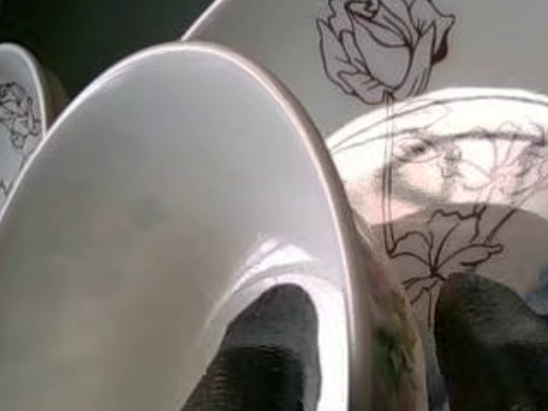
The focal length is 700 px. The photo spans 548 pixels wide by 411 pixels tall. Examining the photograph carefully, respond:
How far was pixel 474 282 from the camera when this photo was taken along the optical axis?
0.327 feet

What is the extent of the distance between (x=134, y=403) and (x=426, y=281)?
0.256ft

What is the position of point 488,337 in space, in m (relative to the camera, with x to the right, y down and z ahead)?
(0.025, 0.015, 0.078)

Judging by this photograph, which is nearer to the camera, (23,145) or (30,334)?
(30,334)

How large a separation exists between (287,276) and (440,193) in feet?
0.124

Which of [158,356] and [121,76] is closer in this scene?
[121,76]

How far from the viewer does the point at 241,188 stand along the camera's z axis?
0.149 m

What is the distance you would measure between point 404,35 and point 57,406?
11.7cm

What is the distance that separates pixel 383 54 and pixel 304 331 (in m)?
0.086

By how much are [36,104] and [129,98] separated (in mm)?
175

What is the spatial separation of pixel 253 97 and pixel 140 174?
0.155 feet

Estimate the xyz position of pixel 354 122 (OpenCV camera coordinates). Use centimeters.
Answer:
(1.9, -1.9, 16.3)

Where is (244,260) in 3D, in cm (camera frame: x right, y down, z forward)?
(-0.7, 1.3, 16.1)

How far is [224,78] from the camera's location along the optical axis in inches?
4.61

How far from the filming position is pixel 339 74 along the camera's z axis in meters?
0.161

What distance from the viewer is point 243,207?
15.3cm

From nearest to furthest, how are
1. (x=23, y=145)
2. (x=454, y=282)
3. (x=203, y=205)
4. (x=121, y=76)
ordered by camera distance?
(x=454, y=282) → (x=121, y=76) → (x=203, y=205) → (x=23, y=145)

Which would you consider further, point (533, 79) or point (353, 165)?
point (353, 165)

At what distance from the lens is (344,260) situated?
7.9cm

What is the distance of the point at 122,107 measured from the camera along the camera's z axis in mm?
138

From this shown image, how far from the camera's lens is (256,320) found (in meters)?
0.088

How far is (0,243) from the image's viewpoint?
15.8 cm

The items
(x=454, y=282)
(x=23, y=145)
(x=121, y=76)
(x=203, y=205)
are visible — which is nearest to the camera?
(x=454, y=282)
